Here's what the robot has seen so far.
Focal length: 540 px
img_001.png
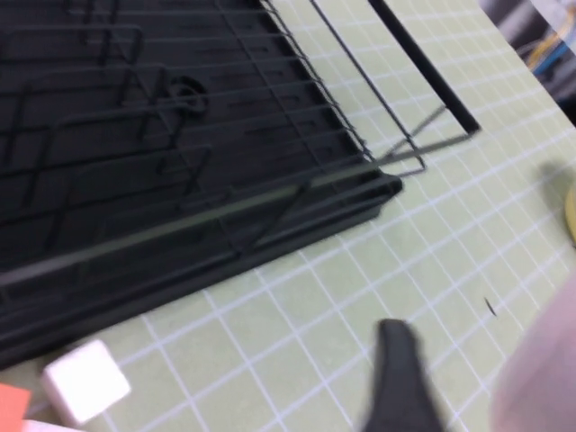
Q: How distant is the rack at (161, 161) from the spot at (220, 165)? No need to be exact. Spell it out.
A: Five centimetres
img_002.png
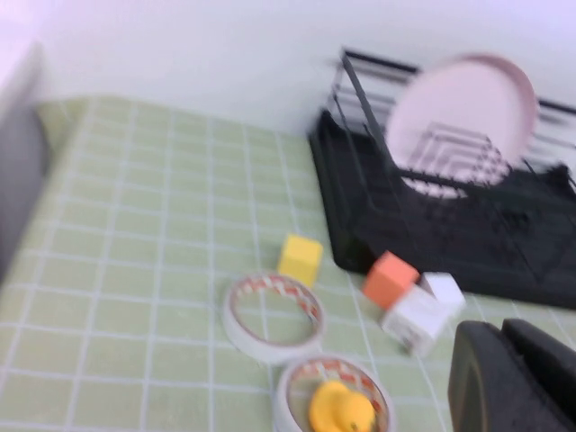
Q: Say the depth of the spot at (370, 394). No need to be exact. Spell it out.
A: Forty-four centimetres
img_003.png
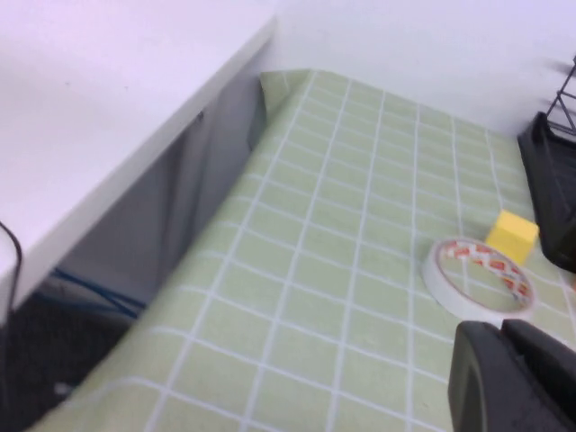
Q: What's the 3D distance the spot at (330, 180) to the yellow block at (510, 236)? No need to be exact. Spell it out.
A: Seventeen centimetres
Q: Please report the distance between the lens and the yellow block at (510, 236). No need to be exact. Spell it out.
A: Forty-seven centimetres
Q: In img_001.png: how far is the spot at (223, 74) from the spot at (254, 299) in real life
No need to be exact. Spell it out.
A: Twenty-two centimetres
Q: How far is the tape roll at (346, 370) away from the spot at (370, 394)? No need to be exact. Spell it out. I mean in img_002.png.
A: Three centimetres
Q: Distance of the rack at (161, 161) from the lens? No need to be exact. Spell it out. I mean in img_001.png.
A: Forty-one centimetres
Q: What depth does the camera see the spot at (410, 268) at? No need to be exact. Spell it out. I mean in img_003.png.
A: Forty-six centimetres
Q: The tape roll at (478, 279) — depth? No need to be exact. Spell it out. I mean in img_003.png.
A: Forty-seven centimetres
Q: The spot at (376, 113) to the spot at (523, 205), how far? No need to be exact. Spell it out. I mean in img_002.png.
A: Thirty-one centimetres
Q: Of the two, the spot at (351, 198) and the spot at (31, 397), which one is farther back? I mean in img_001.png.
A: The spot at (351, 198)
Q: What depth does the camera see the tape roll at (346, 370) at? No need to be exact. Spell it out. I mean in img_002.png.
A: Forty-five centimetres
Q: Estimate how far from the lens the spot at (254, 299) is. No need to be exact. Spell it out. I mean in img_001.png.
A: Forty centimetres
